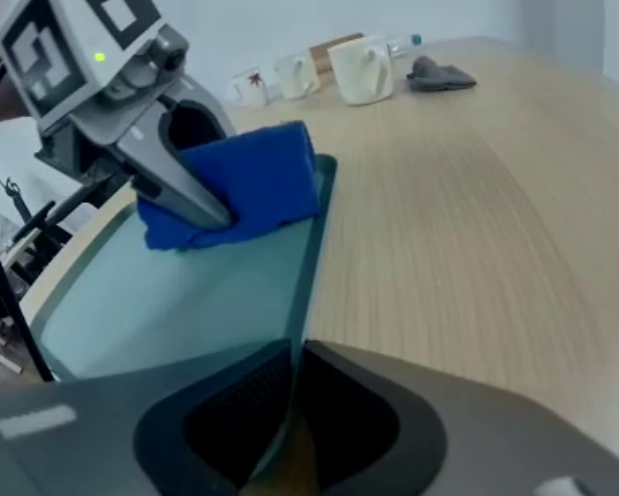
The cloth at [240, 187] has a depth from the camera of 0.16 meters.
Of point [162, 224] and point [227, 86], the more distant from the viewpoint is point [227, 86].
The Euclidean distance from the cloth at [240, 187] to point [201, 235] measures 0.06 meters.
